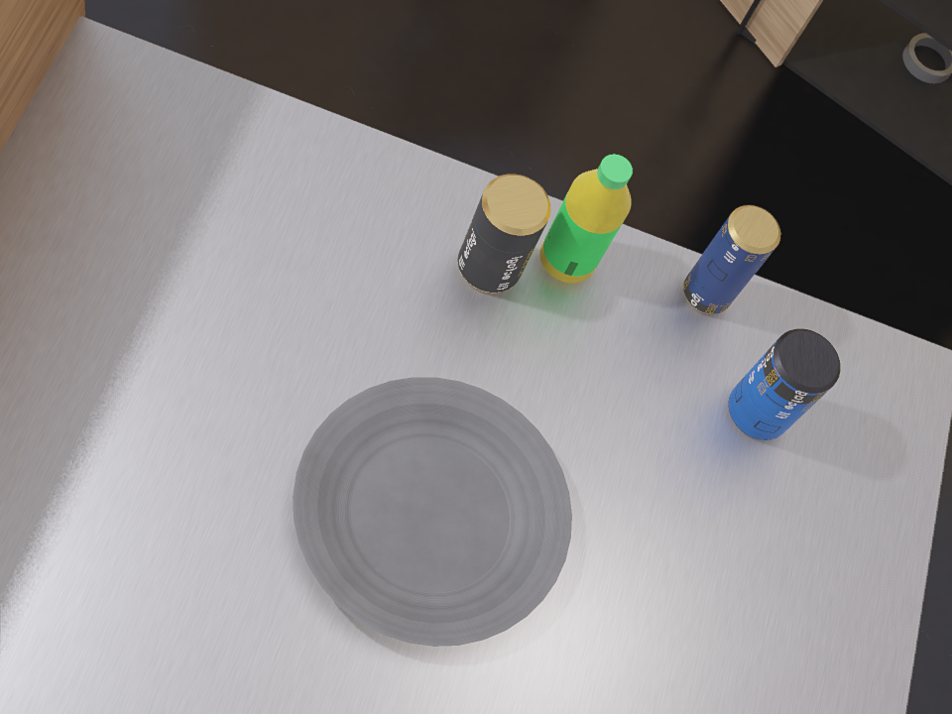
1. Guess how far the can seen at (x=504, y=232) is from the lens. [m] A rough figure will do.
Around 1.3 m
2. depth of the spot at (x=285, y=308)
[m] A rough figure will do.
Around 1.4 m
3. How far away does the plate seen at (x=432, y=511) sit from the point where this was shot? [m] A rough figure will do.
Around 1.3 m
4. Find the distance between the spot at (x=413, y=630) and the camera. [m] A rough figure will do.
Around 1.2 m
5. Estimate how far from the lens the spot at (x=471, y=601) is. [m] A rough figure will do.
Around 1.3 m
6. How far apart, point to point, are the plate seen at (x=432, y=511) and the can seen at (x=504, y=232)? [m] A rough figure will do.
Around 0.3 m
7. What's the depth of the spot at (x=430, y=429) in this frame? [m] A rough figure will do.
Around 1.3 m
8. the spot at (x=378, y=417) or the spot at (x=99, y=20) nearer to camera
The spot at (x=378, y=417)
